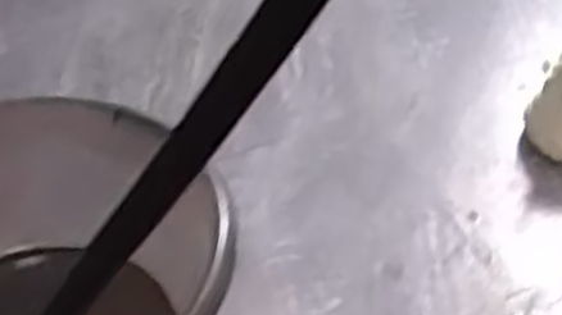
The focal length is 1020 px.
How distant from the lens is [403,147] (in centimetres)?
109.2

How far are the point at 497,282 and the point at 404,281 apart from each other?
0.085 meters

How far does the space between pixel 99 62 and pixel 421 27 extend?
393 mm

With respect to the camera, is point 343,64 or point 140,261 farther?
point 343,64

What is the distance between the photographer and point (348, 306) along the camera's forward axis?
919 millimetres

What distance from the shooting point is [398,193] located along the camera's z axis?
3.390 ft

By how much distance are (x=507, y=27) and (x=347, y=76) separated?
230mm

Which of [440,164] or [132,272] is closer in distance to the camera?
[132,272]

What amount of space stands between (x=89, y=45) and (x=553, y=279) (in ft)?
1.934

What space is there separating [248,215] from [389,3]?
42.9 cm

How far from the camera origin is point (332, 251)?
0.979m

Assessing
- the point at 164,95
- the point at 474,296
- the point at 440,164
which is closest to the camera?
the point at 474,296

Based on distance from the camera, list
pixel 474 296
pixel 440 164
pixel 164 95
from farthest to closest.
pixel 164 95 > pixel 440 164 > pixel 474 296

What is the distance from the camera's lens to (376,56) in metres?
1.211

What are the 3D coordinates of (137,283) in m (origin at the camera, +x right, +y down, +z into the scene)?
(-0.130, 0.115, 0.945)

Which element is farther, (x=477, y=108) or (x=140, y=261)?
(x=477, y=108)

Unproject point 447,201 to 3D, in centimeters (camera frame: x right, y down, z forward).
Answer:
(16.4, 4.4, 99.8)

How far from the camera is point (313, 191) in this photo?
1.044m

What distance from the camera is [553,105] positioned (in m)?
1.035

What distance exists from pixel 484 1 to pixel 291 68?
0.292 metres

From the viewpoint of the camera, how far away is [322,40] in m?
1.252

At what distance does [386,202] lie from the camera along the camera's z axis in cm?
102.0

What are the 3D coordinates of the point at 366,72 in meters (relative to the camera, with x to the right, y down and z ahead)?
(0.100, -0.100, 1.184)
